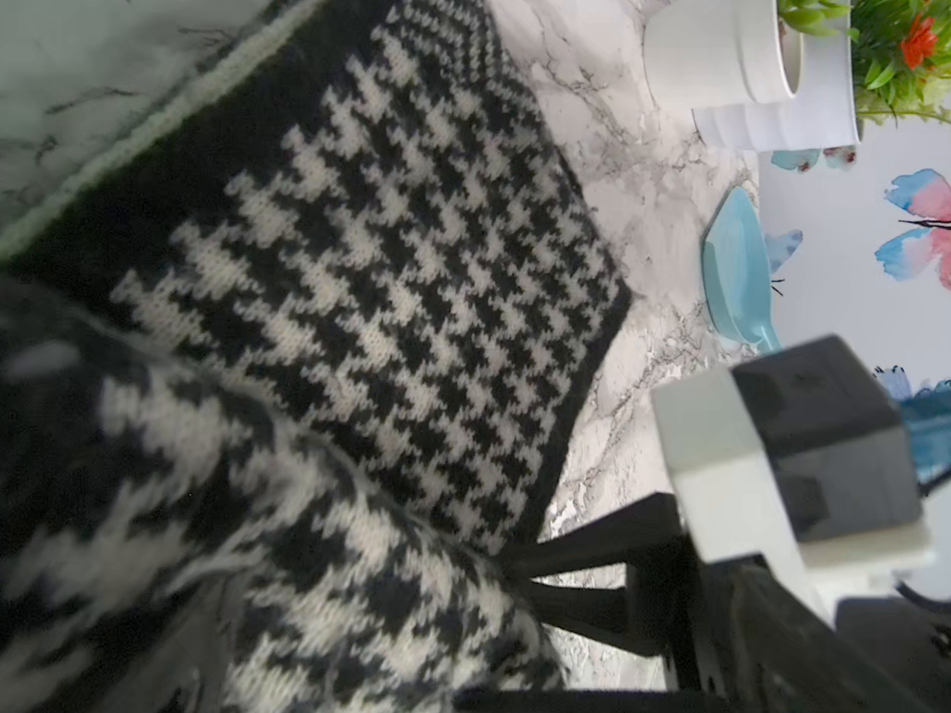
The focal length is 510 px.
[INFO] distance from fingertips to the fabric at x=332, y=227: 111 millimetres.
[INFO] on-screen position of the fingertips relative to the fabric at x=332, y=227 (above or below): Below.
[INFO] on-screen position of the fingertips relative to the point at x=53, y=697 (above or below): Above.
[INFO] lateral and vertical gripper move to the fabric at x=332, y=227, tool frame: 45 millimetres left and 34 millimetres up.
